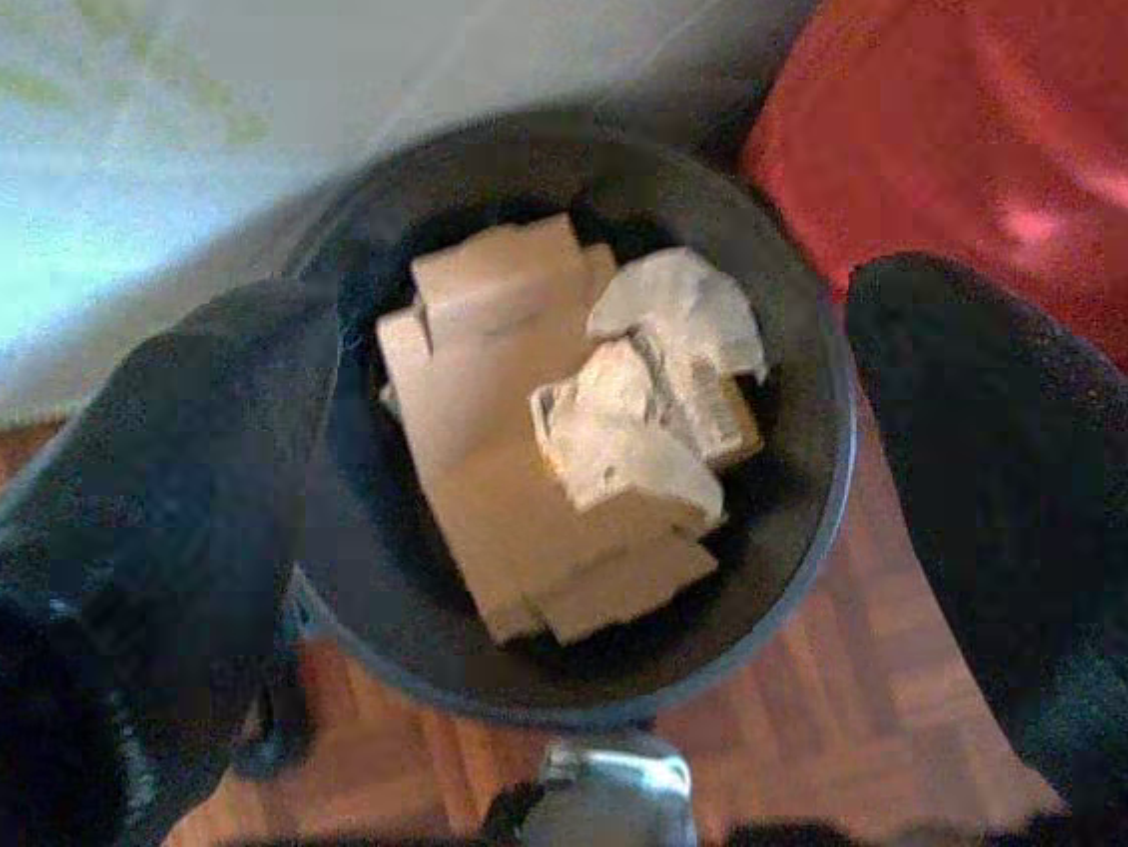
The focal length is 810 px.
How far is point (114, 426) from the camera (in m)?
0.064
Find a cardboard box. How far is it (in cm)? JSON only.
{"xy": [494, 328], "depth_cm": 48.5}
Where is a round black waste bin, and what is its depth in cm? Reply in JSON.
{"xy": [687, 202], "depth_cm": 43.4}
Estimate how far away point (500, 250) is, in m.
0.467
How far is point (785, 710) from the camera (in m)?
0.640
